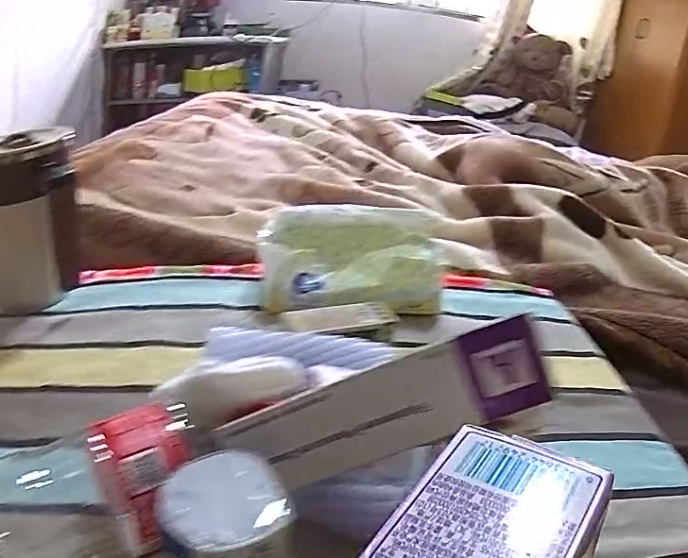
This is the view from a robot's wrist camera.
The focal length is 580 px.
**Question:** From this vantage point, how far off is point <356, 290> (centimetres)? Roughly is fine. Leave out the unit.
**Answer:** 43

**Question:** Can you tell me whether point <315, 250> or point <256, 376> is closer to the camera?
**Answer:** point <256, 376>

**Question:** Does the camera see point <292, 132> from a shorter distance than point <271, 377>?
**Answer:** no

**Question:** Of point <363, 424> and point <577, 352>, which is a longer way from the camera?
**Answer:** point <577, 352>

